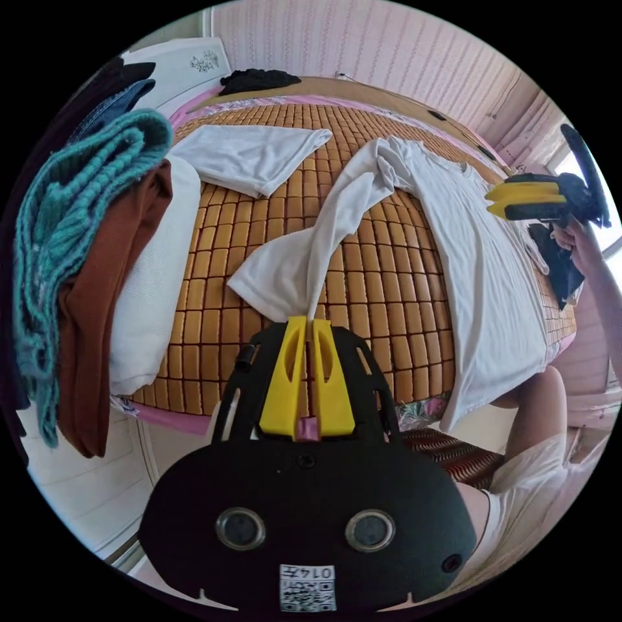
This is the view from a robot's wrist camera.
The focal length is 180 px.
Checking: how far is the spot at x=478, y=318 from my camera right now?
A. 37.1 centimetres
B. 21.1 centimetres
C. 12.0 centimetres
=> B.
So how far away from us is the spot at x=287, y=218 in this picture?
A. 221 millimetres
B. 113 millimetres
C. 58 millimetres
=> A.
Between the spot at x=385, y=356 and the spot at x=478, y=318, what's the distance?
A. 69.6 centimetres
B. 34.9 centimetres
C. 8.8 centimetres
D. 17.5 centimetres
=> D.
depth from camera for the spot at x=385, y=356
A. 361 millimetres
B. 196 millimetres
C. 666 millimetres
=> B.
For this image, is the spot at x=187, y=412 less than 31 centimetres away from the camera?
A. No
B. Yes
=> B.
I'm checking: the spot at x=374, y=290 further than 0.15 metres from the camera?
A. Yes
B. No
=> A.
